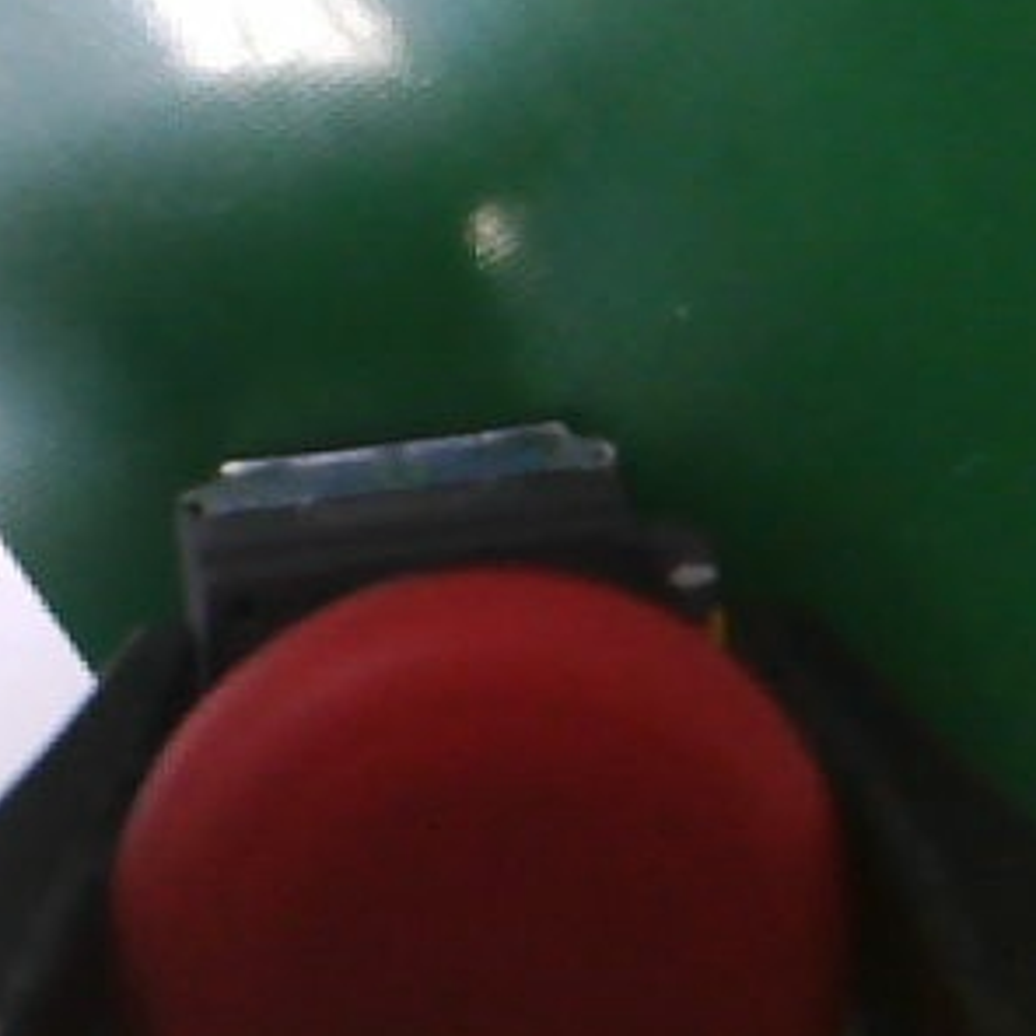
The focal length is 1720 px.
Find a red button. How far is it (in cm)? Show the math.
Position in the image: (481, 887)
Edge pixels: (120, 867), (841, 867)
Size in pixels = 841 - 120 = 721 px
Real size ~ 3.6 cm
Depth = focal length * real size / size in pixels = 1720 * 3.6 / 721 = 8.6 cm
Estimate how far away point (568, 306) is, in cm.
15.4
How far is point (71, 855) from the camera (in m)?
0.084
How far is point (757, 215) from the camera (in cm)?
15.4
